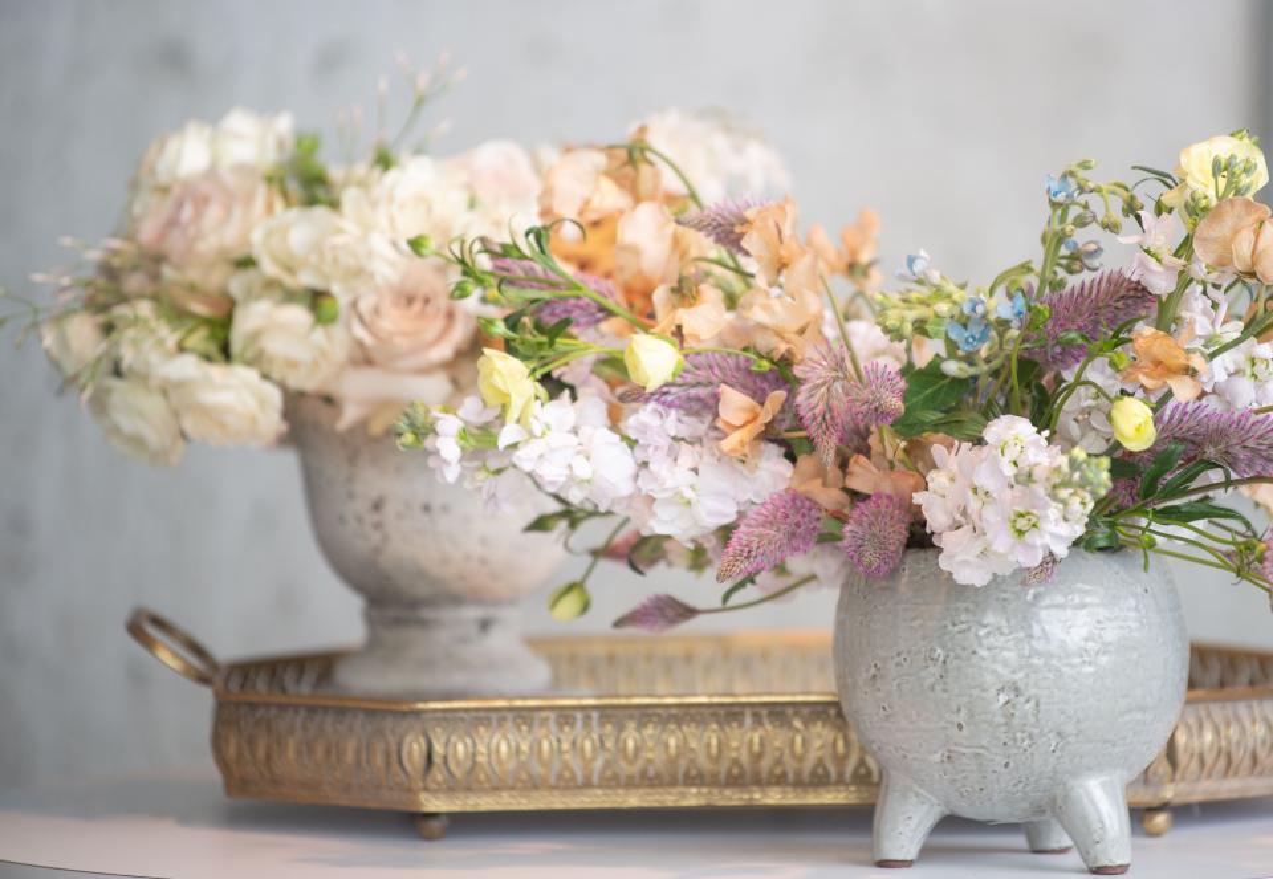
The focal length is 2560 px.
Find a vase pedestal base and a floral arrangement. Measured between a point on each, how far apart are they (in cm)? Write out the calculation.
Vase pedestal base: at (443, 655), depth ≈ 133.9 cm
Floral arrangement: at (297, 275), depth ≈ 126.7 cm
Offset across the image ≈ 20.6 cm
Depth offset = 133.9 - 126.7 = 7.2 cm
Total distance = √(offset across the image² + depth offset²) = √(20.6² + 7.2²) = 21.8 cm
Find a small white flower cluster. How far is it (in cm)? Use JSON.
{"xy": [607, 463], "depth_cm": 103.7}
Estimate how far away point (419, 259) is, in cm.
126.5
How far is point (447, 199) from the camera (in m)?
1.275
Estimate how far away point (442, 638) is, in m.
1.344
